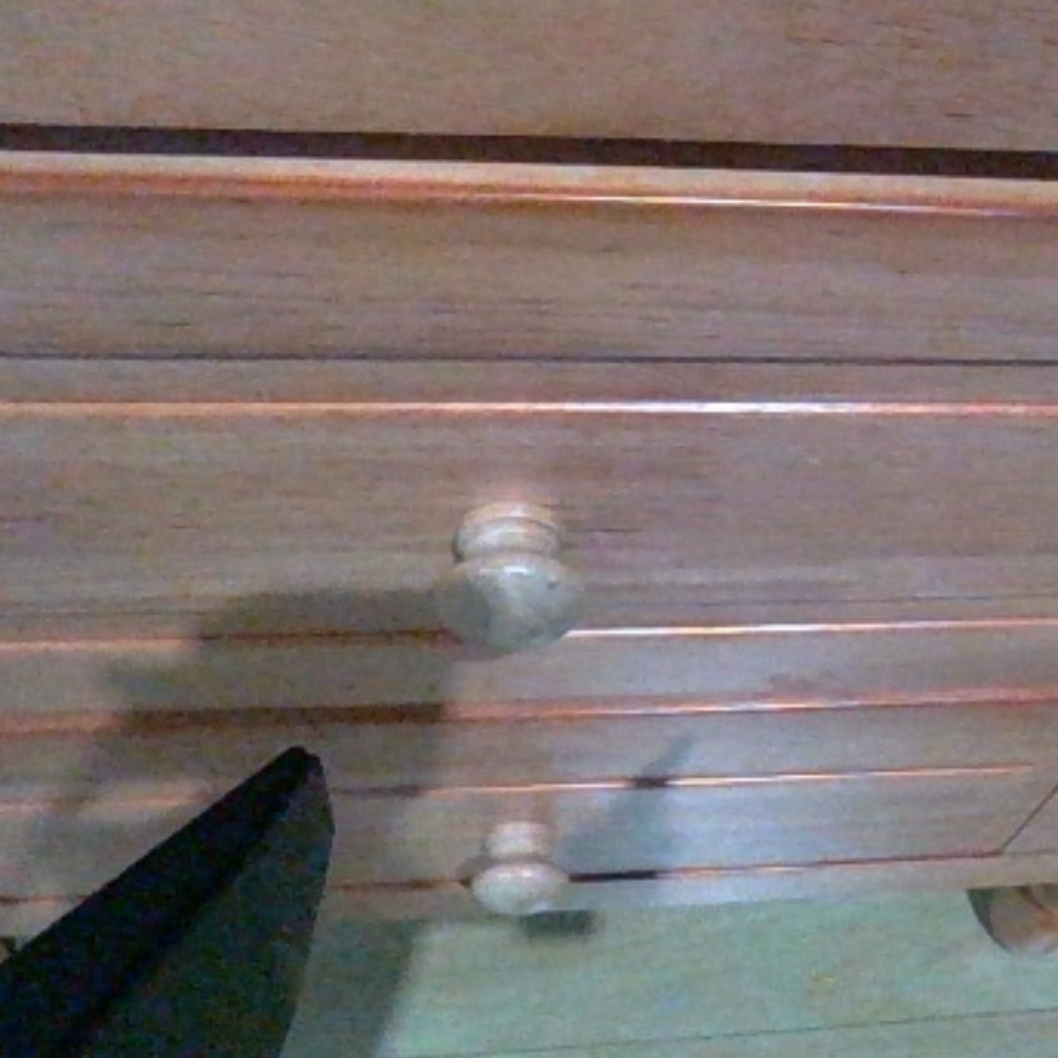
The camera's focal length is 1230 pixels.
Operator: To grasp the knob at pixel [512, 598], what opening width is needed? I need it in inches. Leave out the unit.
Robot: 0.8
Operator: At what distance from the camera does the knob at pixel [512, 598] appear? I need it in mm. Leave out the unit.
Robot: 192
